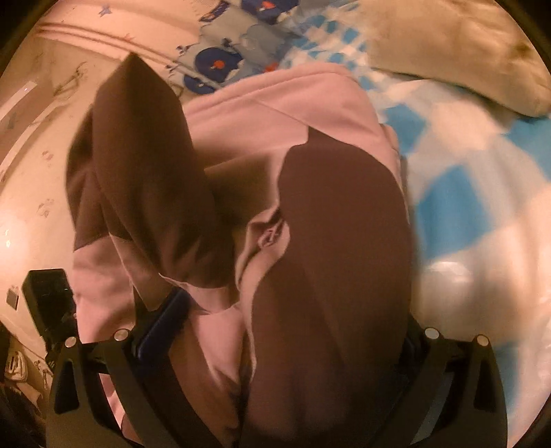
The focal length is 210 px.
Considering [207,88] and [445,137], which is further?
[207,88]

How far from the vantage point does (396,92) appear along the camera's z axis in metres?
0.18

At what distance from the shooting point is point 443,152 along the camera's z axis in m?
0.11

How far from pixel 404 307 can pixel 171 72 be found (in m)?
1.24

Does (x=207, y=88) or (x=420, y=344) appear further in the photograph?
(x=207, y=88)

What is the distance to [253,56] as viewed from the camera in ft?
2.49

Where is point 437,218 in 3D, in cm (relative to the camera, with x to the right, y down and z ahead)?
(10.1, -0.8, 10.5)

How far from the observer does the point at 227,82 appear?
0.87 m

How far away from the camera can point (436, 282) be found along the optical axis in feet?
0.30

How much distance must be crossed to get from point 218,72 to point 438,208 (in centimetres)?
113.3

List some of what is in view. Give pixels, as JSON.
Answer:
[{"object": "beige pillow", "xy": [457, 52]}]

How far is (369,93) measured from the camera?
0.708ft

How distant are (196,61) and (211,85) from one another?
16.8 cm

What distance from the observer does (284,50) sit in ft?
2.40

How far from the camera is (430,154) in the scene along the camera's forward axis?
0.12 meters

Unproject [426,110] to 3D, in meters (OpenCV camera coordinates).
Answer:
(0.138, -0.111, 0.135)

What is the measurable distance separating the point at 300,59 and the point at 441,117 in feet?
1.82

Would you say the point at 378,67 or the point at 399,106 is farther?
the point at 378,67
